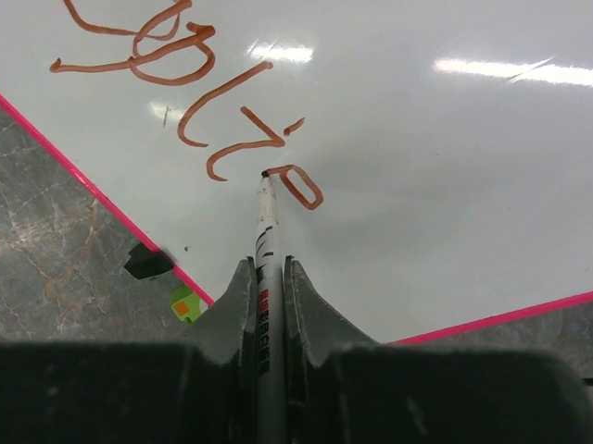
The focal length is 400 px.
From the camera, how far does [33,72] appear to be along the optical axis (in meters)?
0.173

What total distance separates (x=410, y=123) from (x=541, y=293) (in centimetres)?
11.2

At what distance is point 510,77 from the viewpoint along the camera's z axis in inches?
5.55

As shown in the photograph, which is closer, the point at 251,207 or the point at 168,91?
the point at 168,91

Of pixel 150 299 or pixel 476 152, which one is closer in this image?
pixel 476 152

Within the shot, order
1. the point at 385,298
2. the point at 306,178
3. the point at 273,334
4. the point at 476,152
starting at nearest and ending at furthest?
the point at 273,334 < the point at 476,152 < the point at 306,178 < the point at 385,298

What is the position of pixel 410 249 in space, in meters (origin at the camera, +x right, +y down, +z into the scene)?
(0.055, 0.013, 0.195)

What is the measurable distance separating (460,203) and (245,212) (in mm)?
100

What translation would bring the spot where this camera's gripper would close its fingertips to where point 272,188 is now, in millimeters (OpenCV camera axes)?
(-3, -33, 32)

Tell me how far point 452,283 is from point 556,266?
0.045m

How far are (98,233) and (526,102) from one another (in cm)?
23.0

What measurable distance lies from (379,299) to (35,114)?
0.649 feet

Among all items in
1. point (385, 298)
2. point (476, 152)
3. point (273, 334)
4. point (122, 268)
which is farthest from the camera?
point (122, 268)

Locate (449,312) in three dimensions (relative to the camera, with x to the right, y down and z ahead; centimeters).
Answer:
(8.1, 4.8, 21.6)

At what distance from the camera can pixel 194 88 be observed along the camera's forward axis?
0.164 m

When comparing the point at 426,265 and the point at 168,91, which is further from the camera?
the point at 426,265

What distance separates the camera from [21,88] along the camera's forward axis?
17.9 cm

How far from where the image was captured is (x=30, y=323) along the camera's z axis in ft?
0.784

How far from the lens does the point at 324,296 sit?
0.227m

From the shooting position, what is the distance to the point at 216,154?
7.16 inches

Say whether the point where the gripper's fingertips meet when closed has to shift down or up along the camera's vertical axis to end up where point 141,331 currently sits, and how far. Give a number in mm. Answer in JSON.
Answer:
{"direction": "down", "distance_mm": 57}

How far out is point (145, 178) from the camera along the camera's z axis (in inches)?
7.81

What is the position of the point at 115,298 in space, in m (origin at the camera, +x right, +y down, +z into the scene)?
(-0.118, 0.050, 0.254)

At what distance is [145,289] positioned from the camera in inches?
10.23

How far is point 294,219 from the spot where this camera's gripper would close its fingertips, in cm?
5.3

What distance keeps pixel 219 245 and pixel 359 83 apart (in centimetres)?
11.4

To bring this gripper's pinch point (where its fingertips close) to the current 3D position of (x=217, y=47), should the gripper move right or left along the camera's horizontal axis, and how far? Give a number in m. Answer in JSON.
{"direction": "left", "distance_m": 0.022}
